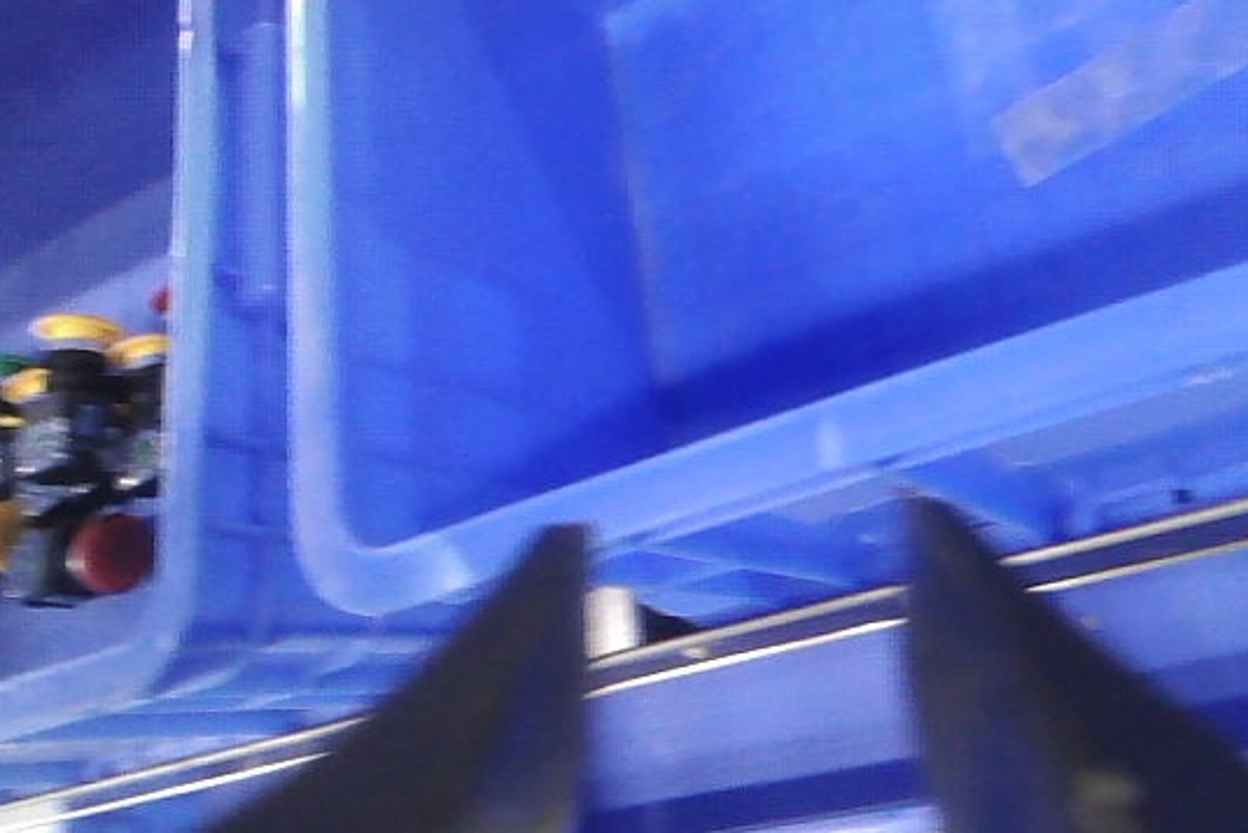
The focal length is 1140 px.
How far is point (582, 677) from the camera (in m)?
0.08
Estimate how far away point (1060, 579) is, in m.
0.31
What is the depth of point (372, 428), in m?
0.30
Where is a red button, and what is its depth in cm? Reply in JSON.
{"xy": [110, 554], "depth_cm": 50.1}
